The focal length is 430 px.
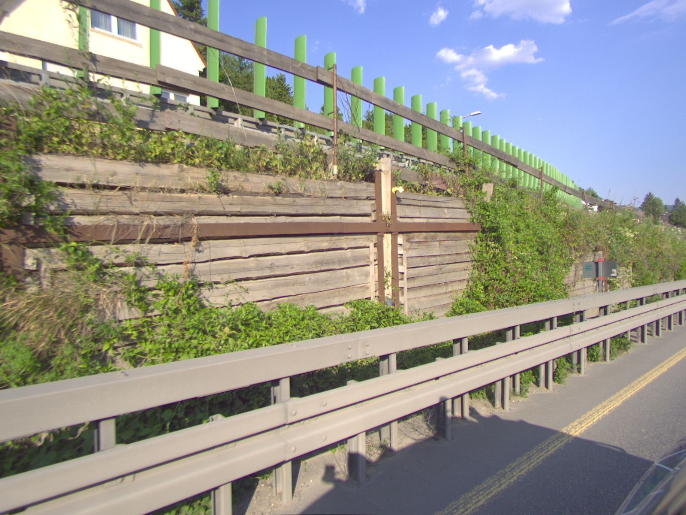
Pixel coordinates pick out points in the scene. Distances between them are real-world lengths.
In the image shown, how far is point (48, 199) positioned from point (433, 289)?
4.21 m

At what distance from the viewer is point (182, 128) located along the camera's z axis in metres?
3.38

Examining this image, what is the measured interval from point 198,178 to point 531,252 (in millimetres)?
5228

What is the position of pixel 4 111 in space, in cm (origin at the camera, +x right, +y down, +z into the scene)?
(-200, -83, 243)

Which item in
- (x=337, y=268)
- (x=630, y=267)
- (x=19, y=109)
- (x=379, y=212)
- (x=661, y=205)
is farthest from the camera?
(x=661, y=205)

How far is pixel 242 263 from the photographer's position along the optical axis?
3506 mm

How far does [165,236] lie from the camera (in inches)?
122

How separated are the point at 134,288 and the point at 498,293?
4773 mm

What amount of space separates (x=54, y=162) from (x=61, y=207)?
276 millimetres

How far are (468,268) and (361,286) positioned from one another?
2.18m

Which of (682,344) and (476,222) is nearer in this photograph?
(476,222)

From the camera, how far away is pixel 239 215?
11.5ft

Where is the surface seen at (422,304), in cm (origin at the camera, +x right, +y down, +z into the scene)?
(97, 56, 528)

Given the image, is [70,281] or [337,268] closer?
[70,281]

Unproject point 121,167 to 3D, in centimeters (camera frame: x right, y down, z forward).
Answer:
(-156, -61, 293)

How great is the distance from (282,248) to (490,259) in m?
3.53

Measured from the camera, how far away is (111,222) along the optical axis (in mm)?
2834

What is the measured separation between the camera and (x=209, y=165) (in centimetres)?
346

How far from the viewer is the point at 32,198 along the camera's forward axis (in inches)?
95.0

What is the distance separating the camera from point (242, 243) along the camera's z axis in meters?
3.51

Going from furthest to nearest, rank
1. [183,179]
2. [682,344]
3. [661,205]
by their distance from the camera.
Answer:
[661,205]
[682,344]
[183,179]

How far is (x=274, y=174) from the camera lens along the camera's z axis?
148 inches

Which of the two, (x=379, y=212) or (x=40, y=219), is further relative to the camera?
(x=379, y=212)
